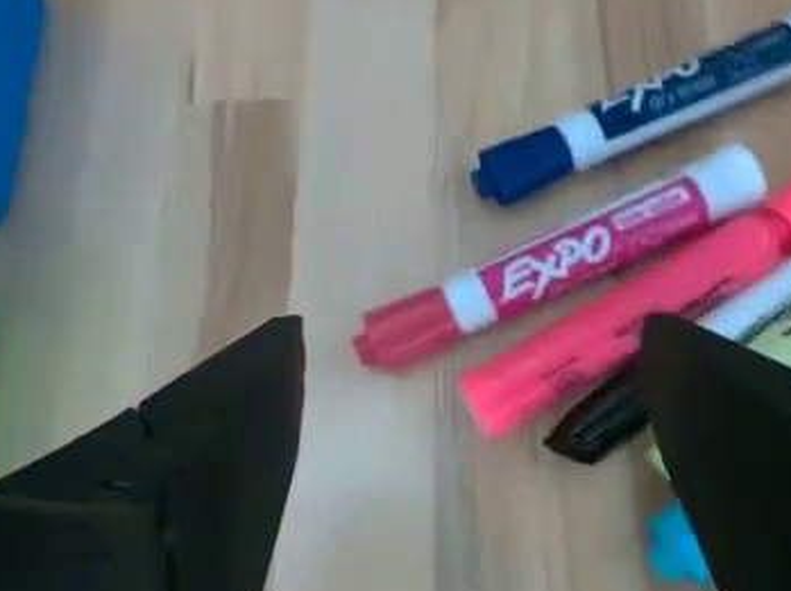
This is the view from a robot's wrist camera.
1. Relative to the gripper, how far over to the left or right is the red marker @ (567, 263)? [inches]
1.2 in right, approximately.
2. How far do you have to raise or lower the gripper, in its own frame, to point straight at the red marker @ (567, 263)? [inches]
The gripper should go 0.9 in down.
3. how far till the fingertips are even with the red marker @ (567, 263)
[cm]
About 8.5 cm along the axis.
